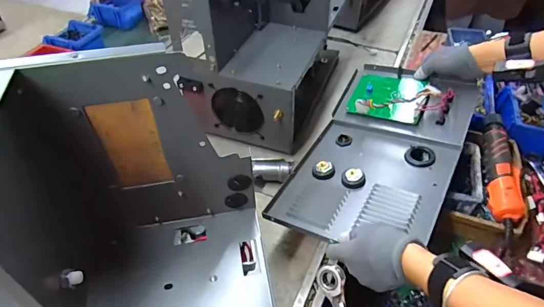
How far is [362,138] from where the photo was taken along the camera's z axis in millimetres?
718

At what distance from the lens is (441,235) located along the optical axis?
65.6 centimetres

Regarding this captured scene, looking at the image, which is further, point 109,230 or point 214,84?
point 214,84

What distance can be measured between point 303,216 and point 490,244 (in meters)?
0.303

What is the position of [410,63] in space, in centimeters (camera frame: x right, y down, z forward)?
(36.9, -23.8, 104.2)

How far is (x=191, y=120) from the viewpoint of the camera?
1.267ft

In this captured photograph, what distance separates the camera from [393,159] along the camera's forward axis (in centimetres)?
67.4

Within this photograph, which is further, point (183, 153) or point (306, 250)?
point (306, 250)

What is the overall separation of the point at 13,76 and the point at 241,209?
286 millimetres

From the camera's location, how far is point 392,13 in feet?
4.083

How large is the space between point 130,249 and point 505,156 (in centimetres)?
61.1

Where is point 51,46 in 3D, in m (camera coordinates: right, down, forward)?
(-0.580, -0.281, 1.028)

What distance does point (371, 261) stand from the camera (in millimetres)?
481

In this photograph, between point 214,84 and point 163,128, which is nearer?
point 163,128

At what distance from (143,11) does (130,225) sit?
0.893 meters

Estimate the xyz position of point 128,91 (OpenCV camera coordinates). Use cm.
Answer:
(-12.7, -5.5, 34.6)

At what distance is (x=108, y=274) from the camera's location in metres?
0.449

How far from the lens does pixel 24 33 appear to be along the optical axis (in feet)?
3.920

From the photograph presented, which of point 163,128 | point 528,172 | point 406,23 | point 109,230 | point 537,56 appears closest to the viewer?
point 163,128

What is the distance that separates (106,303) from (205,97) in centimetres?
43.7

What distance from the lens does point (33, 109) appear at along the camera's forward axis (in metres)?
0.346

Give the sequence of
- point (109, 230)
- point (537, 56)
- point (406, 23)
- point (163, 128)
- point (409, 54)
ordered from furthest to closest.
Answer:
point (406, 23), point (409, 54), point (537, 56), point (109, 230), point (163, 128)

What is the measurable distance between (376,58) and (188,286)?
81.1 cm
